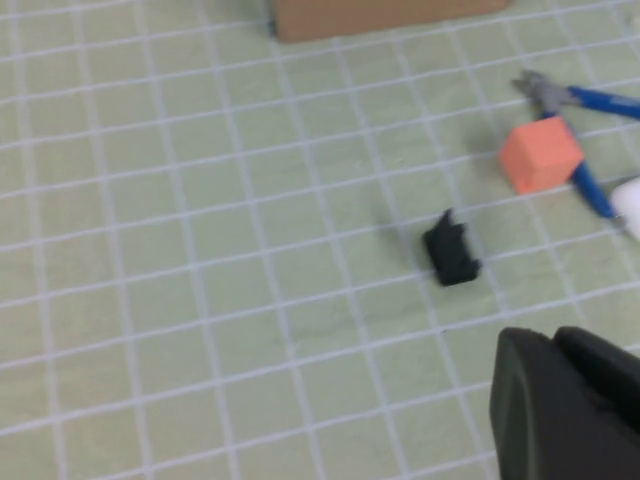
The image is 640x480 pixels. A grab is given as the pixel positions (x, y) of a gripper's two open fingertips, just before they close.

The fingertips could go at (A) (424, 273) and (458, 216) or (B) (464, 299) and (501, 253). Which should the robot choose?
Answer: A

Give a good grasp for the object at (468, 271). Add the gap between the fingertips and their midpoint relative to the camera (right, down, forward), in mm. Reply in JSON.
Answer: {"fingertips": [[423, 270], [471, 222]], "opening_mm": 49, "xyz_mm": [86, -5, 398]}

